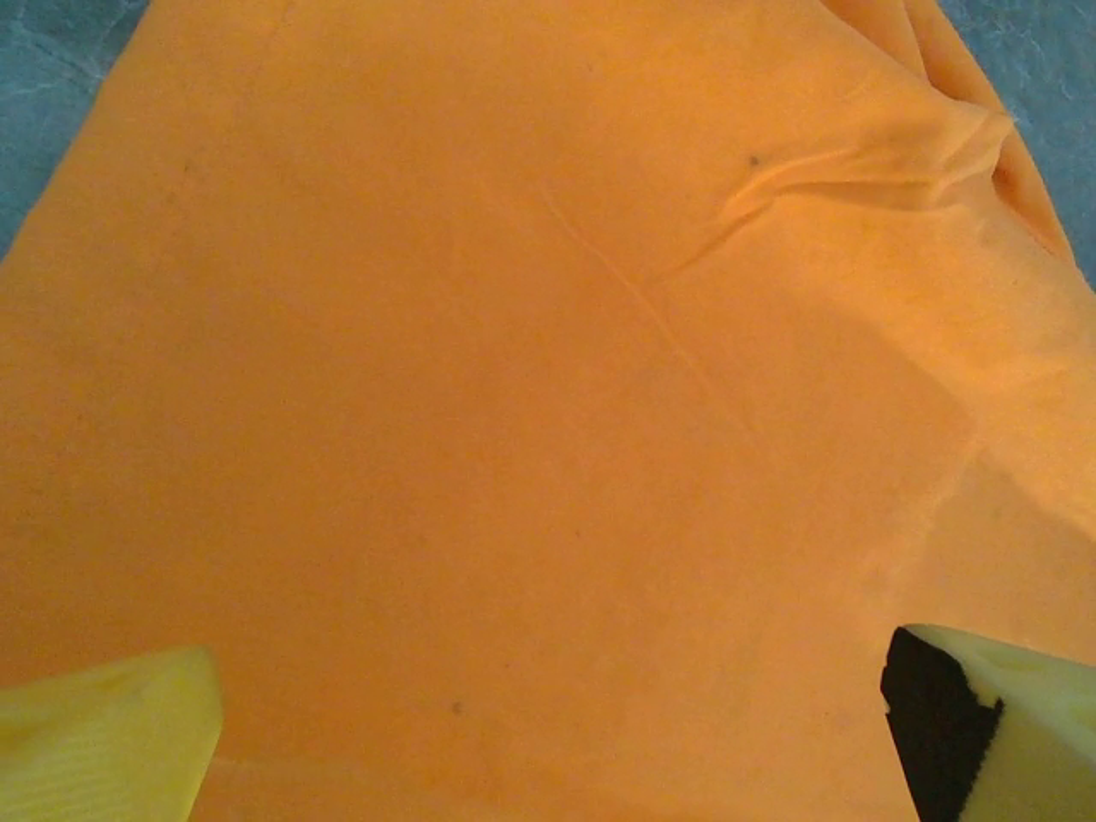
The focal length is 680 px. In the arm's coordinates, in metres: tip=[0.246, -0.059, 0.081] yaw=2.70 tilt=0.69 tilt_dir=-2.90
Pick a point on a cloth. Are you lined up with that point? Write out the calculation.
Cloth: pixel (535, 375)
Where the gripper would land, going straight down: (381, 556)
Gap right in the picture ≈ 0.042 m
Gap up in the picture ≈ 0.042 m
Picture right, in the arm's axes = (cos(yaw), sin(yaw)) = (cos(2.70), sin(2.70)) = (-0.904, 0.427)
Picture up, in the arm's axes = (-sin(yaw), cos(yaw)) = (-0.427, -0.904)
Move = gap right * picture right + gap up * picture up = 0.042 * (-0.904, 0.427) + 0.042 * (-0.427, -0.904) = (-0.056, -0.020) m
Goal = tip + move = (0.246, -0.059) + (-0.056, -0.020) = (0.190, -0.079) m
Length of the move = sqrt((-0.056)^2 + (-0.020)^2) = 0.059 m
Lined up (within 0.02 m)? 0.059 >= 0.02, so no
